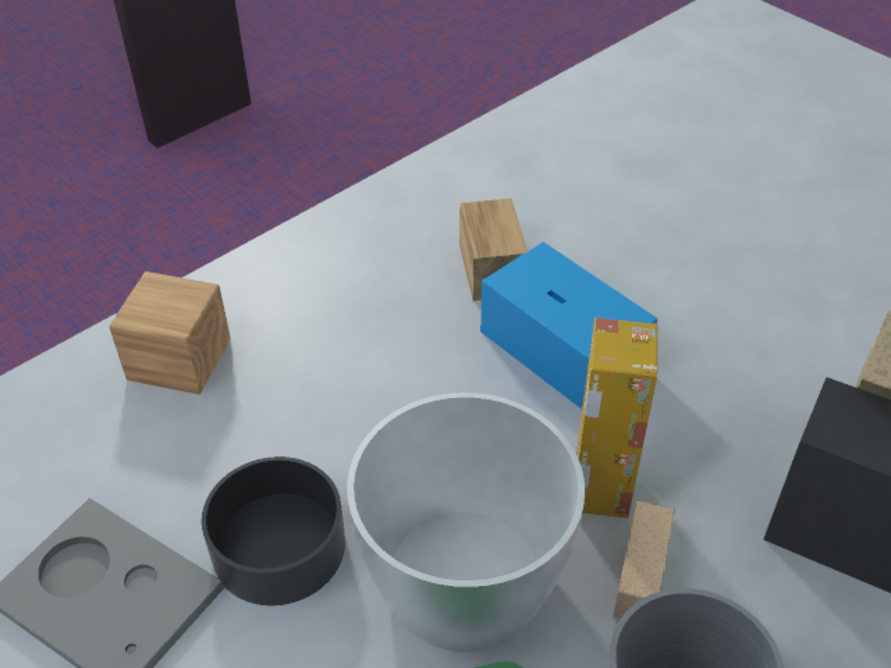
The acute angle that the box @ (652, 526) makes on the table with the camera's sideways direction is 74°.
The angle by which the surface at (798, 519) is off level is 90°.
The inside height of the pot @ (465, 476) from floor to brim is 0.090 m.
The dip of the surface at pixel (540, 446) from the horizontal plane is 86°.
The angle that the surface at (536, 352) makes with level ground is 90°.
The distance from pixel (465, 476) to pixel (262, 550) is 0.129 m.
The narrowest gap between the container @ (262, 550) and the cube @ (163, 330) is 0.097 m.
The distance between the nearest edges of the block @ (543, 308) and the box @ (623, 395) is 0.040 m.
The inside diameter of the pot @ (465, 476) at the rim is 0.116 m.
